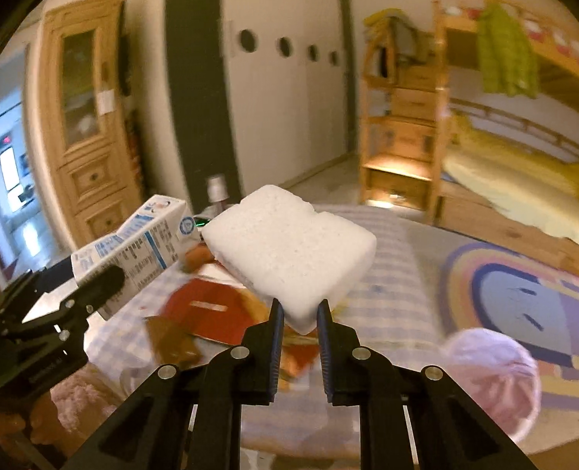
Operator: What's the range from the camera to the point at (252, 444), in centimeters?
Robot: around 14.5 cm
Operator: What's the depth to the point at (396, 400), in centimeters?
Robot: around 4.8 cm
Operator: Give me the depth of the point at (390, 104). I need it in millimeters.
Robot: around 1616 mm
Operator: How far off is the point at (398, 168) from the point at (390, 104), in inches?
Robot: around 30.8 in
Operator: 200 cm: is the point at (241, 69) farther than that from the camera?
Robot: no
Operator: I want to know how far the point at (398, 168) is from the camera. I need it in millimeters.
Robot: around 1267 mm
